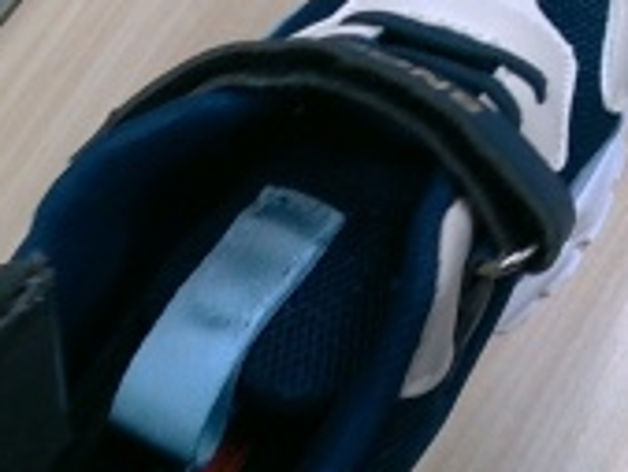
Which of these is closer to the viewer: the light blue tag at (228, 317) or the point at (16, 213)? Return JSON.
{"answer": "light blue tag at (228, 317)"}
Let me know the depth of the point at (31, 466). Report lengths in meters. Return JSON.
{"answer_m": 0.083}
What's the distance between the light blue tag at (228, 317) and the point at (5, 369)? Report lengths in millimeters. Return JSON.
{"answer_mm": 48}
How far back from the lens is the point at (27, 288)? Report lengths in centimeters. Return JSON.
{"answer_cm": 8.5}
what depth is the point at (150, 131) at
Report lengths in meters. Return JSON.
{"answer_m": 0.126}
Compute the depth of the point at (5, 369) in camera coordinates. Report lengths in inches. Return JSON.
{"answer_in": 3.1}
